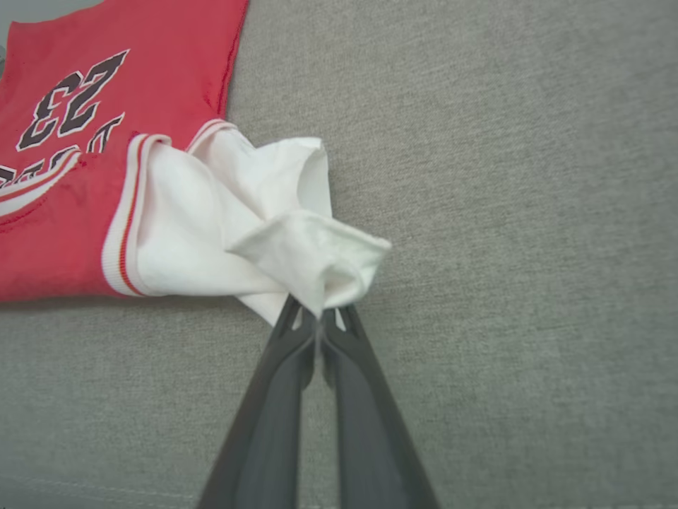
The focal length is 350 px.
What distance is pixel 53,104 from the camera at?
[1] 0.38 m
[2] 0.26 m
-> 2
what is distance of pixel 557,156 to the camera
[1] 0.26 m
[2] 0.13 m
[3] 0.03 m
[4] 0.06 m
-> 2
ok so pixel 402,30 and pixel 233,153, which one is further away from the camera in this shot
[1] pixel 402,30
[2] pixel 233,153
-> 1
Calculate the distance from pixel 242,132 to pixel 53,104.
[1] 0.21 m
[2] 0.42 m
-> 1
